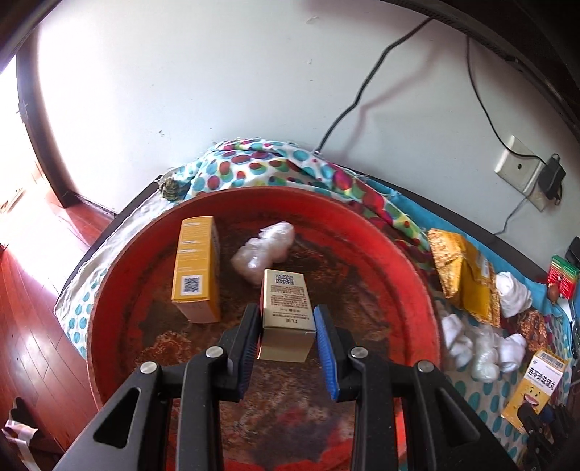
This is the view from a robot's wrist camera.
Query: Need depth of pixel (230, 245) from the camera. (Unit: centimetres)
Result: The camera sees pixel (230, 245) at a depth of 25 centimetres.
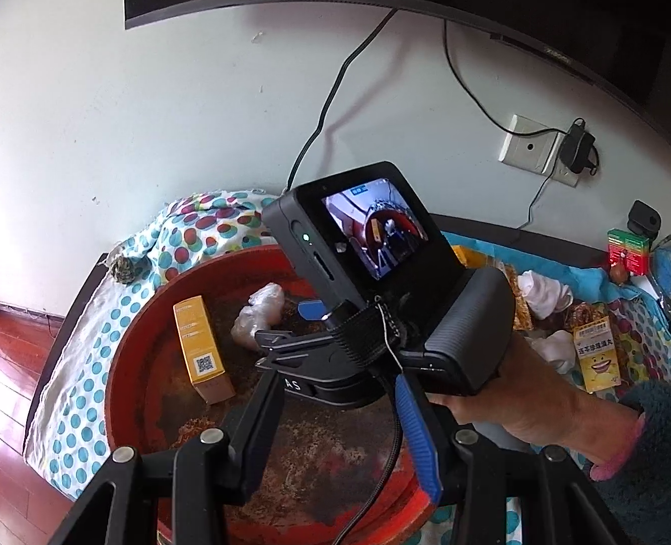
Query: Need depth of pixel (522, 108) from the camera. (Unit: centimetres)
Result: The camera sees pixel (522, 108) at a depth of 35 centimetres.
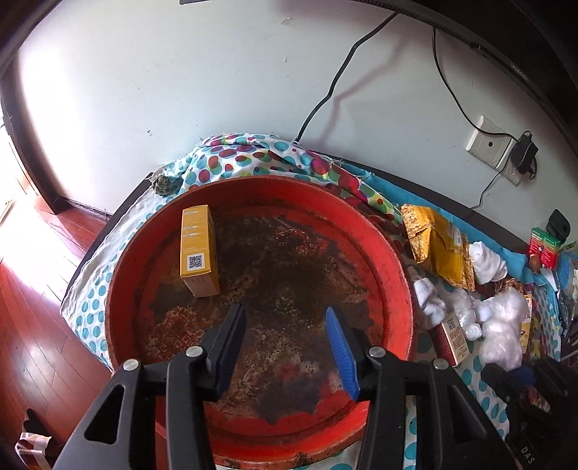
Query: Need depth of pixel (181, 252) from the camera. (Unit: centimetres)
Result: The camera sees pixel (181, 252) at a depth of 20 centimetres.
